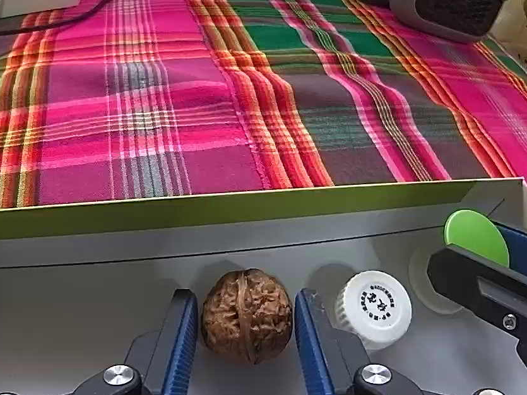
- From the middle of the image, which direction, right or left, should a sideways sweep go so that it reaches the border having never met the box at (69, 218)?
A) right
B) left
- A) right
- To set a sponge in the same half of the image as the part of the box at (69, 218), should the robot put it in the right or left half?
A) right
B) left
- B) left
